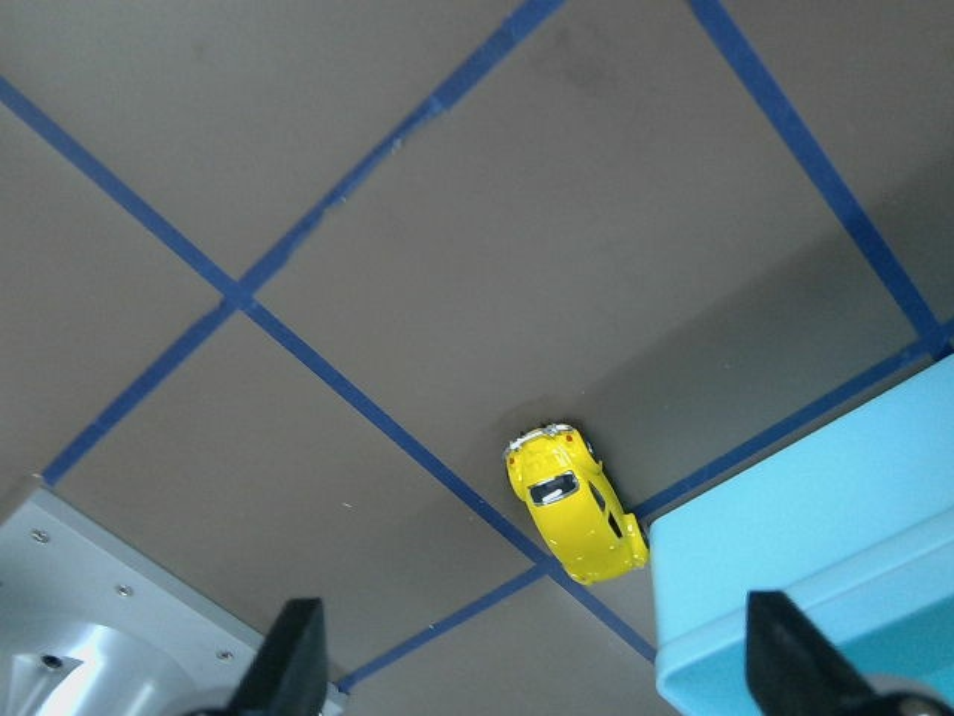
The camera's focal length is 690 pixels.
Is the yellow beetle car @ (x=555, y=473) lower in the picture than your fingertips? no
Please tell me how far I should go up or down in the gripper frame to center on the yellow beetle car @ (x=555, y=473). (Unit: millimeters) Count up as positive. -21
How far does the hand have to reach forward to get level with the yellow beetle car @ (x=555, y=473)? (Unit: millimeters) 189
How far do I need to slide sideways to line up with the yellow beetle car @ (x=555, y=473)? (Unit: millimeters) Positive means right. 25
